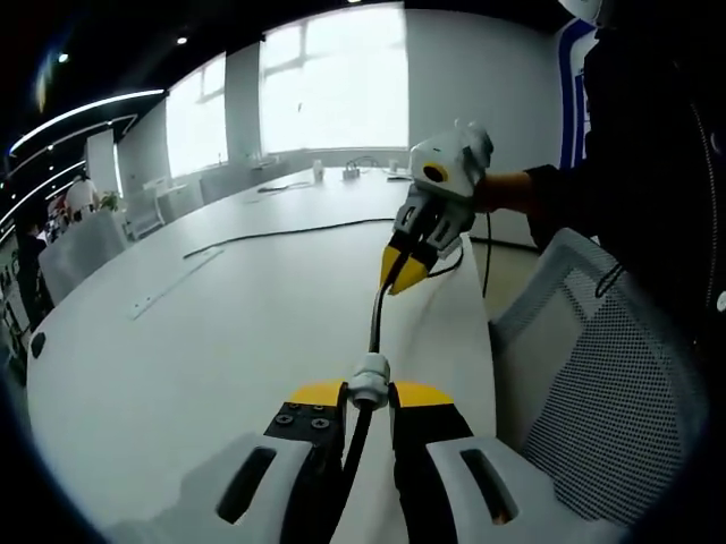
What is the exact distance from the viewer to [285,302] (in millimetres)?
356

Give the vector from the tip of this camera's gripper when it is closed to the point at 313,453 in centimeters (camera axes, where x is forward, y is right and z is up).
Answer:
(-6.1, -1.9, 0.6)

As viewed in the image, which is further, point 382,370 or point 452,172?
point 452,172

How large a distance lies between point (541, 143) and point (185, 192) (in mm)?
4480

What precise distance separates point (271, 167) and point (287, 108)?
754 mm

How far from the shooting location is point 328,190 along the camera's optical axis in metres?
1.060

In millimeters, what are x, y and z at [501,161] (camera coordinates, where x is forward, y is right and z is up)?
(1816, 1279, 1069)

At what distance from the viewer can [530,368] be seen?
0.207 metres

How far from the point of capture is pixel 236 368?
24.1 centimetres

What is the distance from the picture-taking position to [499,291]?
1.619 m

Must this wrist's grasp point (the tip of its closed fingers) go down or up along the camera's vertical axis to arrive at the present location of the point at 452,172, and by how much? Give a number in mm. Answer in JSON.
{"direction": "up", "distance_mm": 157}

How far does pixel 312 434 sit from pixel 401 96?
100.74 inches

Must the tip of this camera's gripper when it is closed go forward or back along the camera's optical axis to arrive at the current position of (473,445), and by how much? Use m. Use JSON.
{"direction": "back", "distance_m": 0.064}

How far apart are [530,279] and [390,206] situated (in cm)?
60.7

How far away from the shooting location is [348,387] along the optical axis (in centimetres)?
11.3

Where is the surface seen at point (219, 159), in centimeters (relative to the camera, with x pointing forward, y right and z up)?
(270.9, -212.5, 167.7)

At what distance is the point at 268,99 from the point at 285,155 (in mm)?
833

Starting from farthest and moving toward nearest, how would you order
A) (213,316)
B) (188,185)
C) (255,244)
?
1. (188,185)
2. (255,244)
3. (213,316)

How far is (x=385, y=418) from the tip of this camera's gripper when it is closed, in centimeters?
11.5

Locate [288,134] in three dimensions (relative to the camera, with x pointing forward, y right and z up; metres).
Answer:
(2.366, -0.909, 1.652)

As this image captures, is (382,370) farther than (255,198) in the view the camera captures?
No

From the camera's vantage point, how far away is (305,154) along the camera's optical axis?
2.415 m

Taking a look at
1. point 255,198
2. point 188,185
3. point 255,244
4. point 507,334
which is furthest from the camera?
point 188,185

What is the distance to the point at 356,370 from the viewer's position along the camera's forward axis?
123mm

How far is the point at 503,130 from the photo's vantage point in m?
1.658

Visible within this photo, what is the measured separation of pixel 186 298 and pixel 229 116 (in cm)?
332.8

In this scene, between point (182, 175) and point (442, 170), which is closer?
point (442, 170)
